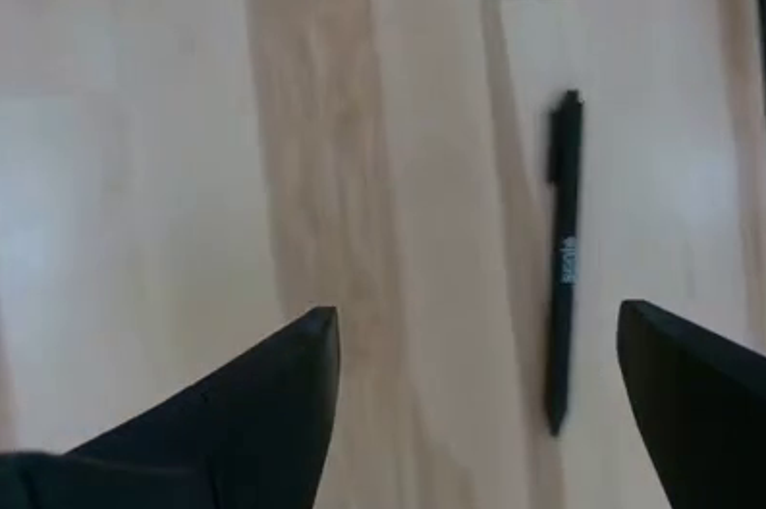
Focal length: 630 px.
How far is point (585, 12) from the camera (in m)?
0.26
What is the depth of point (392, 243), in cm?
23.5
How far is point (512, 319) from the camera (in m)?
0.25
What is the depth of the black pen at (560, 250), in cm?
25.5
